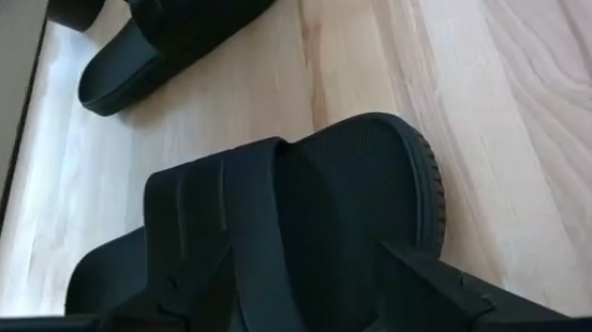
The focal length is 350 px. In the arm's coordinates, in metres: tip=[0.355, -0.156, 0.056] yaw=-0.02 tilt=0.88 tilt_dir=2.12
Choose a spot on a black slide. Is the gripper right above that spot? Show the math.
Black slide: pixel (319, 197)
Going straight down, the gripper lands at: (345, 255)
Offset right in the image ≈ -0.008 m
Offset up in the image ≈ 0.025 m
Image right, in the arm's axes = (cos(yaw), sin(yaw)) = (cos(-0.02), sin(-0.02)) = (1.000, -0.020)
Image up, in the arm's axes = (-sin(yaw), cos(yaw)) = (0.020, 1.000)
Move = offset right × image right + offset up × image up = -0.008 × (1.000, -0.020) + 0.025 × (0.020, 1.000) = (-0.007, 0.025) m
Target = tip + move = (0.355, -0.156) + (-0.007, 0.025) = (0.348, -0.131) m
Distance to move = √((-0.007)² + 0.025²) = 0.026 m
Lined up (within 0.02 m)? 0.026 ≥ 0.02, so no
